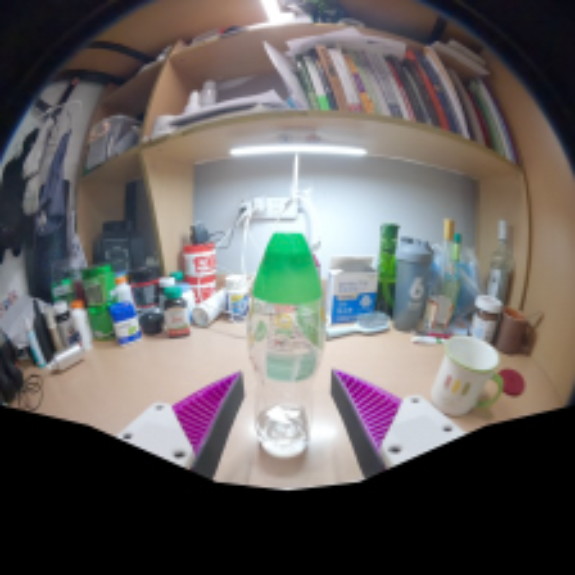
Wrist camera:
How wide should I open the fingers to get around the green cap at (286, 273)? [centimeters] 3.9
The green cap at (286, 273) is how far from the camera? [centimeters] 15.4
